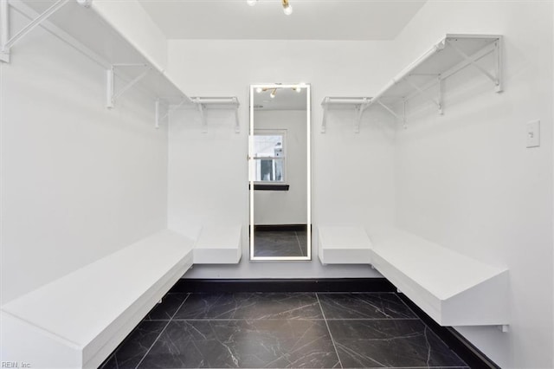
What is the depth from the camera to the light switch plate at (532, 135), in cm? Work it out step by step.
Opposite edges: (533, 120), (533, 147)
Physical size across the line of sight ≈ 11.7 cm
Size in pixels = 147 − 120 = 27 px
Focal length ≈ 250 px
Depth = focal length × physical size / size in pixels = 250 × 11.7 / 27 = 108.3 cm
